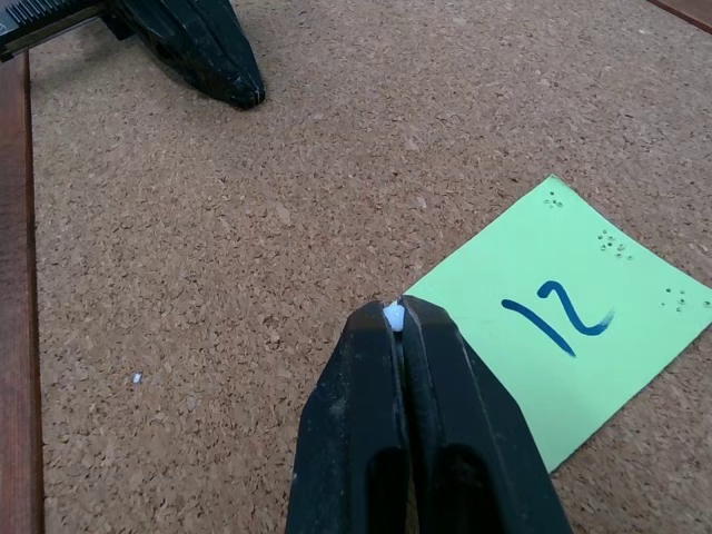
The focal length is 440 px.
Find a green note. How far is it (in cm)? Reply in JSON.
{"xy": [641, 310], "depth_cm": 10.7}
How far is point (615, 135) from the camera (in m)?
0.143
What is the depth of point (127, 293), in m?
0.116
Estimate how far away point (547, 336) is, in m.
0.104
